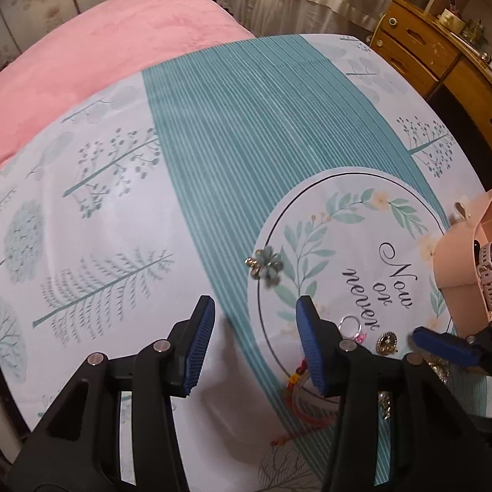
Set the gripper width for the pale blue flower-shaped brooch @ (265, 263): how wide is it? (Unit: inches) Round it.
1 in
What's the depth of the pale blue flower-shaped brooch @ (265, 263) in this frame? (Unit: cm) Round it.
16 cm
